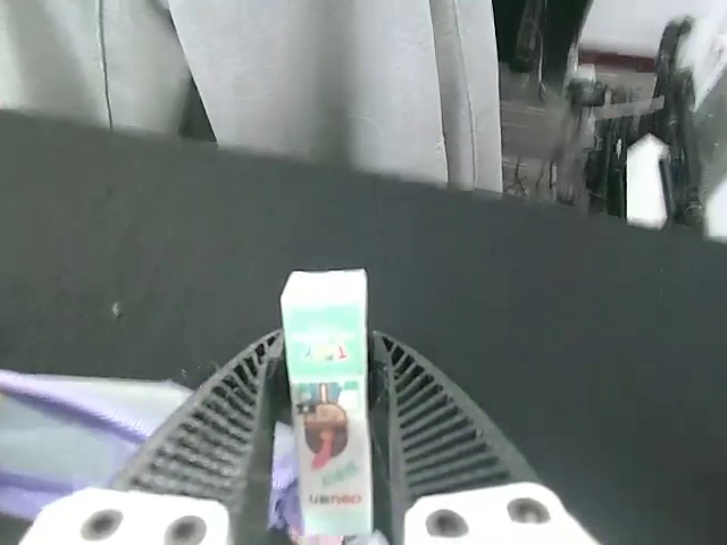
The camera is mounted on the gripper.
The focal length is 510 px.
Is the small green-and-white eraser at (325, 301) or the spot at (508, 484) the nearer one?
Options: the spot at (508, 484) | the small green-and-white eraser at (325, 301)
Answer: the spot at (508, 484)
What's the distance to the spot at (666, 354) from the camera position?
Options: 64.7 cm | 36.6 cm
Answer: 36.6 cm
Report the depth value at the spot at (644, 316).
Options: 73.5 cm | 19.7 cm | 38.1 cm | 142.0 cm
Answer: 38.1 cm
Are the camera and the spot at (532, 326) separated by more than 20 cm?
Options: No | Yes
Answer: Yes
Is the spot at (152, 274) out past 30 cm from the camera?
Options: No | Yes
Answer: Yes
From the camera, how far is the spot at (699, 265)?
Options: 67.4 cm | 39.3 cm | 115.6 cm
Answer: 39.3 cm
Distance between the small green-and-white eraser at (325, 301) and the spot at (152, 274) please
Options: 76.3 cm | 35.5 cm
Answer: 35.5 cm
